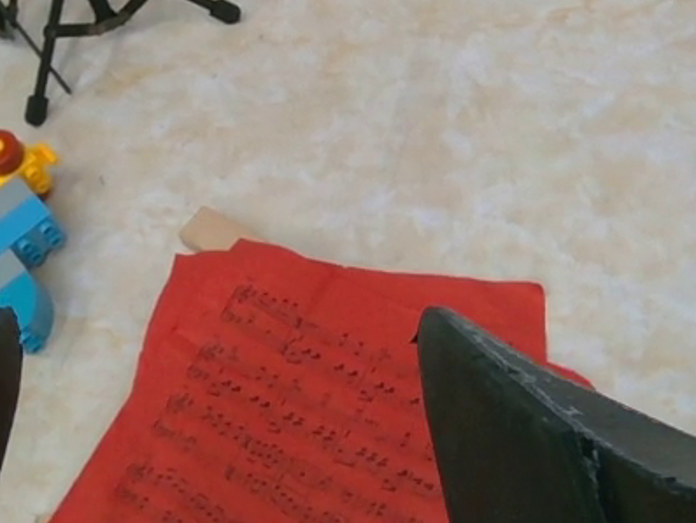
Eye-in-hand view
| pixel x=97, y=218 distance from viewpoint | 18.7 inches. |
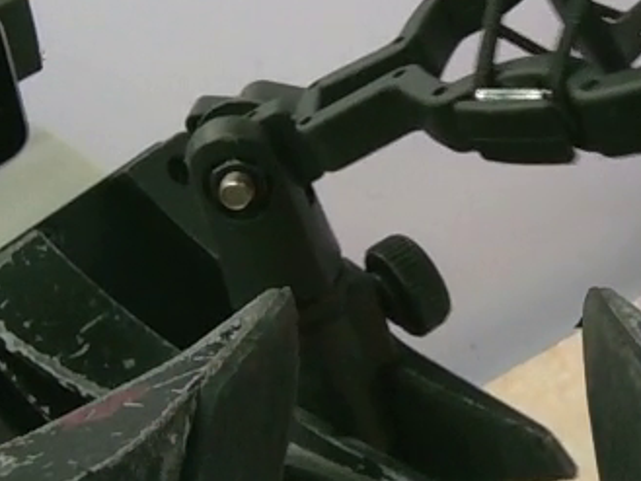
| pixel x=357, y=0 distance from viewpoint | 26.0 inches. |
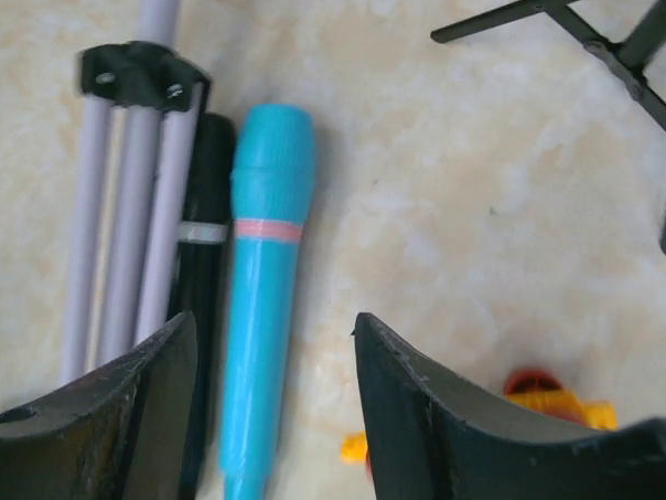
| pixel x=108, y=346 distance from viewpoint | 9.3 inches. |
